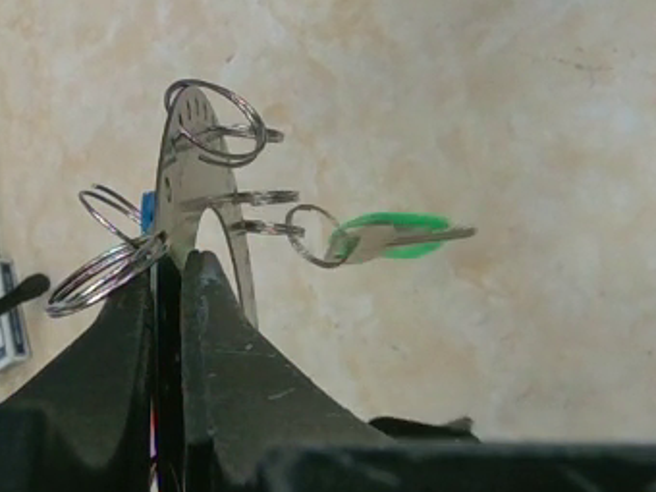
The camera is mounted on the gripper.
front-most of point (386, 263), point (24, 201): Point (386, 263)
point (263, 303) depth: 52.2 cm
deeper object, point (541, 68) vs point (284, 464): Point (541, 68)
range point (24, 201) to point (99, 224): 11.6 cm
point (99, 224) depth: 61.3 cm
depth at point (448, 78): 45.5 cm
